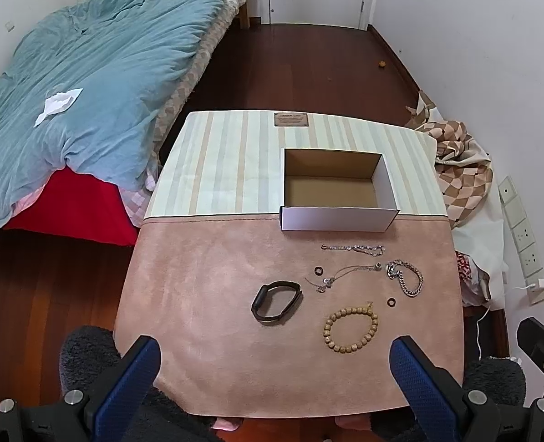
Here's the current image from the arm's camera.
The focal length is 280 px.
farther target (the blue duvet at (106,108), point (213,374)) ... blue duvet at (106,108)
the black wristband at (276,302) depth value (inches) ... 15.2
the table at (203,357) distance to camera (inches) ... 13.7
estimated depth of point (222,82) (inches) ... 57.5
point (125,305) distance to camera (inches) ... 15.1
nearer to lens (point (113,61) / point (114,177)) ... point (114,177)
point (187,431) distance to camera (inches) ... 10.5
